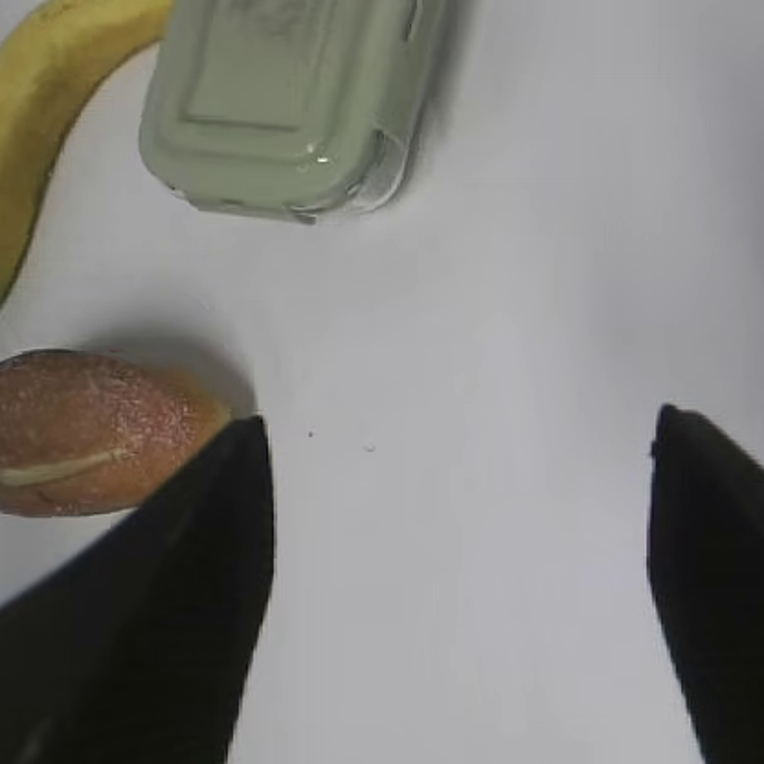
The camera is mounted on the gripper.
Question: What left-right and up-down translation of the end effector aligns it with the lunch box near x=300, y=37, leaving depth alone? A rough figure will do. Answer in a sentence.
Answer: In the plane at right angles to the fingers, the tool must move to align with the lunch box near x=300, y=37 by 5 centimetres to the left and 2 centimetres up.

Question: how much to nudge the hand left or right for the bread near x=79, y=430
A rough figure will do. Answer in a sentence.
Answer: Seen from the wrist camera, the bread near x=79, y=430 is offset from the fingertips by 13 centimetres to the left.

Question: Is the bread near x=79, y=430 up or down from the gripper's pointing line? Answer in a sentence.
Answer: For pointing at the bread near x=79, y=430, the required vertical shift in the gripper frame is down.

